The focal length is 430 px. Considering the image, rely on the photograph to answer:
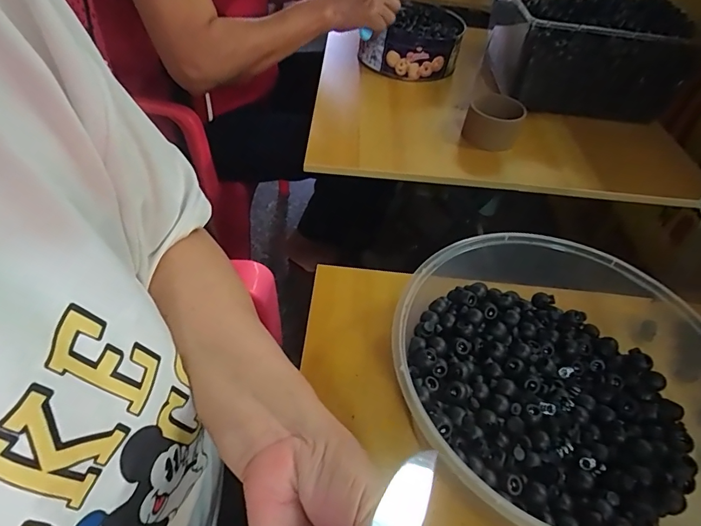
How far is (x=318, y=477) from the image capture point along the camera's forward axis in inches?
8.10

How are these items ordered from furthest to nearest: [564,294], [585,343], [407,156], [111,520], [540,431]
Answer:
[407,156] → [564,294] → [585,343] → [540,431] → [111,520]

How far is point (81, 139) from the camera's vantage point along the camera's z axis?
0.191 m

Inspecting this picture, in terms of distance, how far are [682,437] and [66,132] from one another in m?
0.417

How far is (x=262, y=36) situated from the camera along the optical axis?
67.0 centimetres

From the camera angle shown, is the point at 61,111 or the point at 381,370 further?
the point at 381,370

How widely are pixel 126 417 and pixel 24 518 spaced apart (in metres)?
0.051

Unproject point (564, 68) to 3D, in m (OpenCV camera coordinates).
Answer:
(0.354, -0.321, 0.714)

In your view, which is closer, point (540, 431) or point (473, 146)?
point (540, 431)

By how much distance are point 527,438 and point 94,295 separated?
0.933ft

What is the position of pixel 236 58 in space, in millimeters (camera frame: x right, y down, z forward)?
(-175, -314, 663)

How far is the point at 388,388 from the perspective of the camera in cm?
36.3

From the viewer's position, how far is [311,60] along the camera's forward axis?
93.9cm

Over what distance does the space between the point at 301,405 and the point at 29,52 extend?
0.199 m

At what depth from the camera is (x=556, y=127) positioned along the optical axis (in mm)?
756

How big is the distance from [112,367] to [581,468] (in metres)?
0.296

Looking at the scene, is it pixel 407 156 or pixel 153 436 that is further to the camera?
pixel 407 156

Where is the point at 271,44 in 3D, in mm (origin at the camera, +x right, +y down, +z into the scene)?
(-123, -339, 671)

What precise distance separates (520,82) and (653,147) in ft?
0.805

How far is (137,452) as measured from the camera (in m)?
0.222

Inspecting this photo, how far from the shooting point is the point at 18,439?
6.56 inches

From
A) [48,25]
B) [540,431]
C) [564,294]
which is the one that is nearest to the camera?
[48,25]

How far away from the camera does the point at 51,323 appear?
0.181m
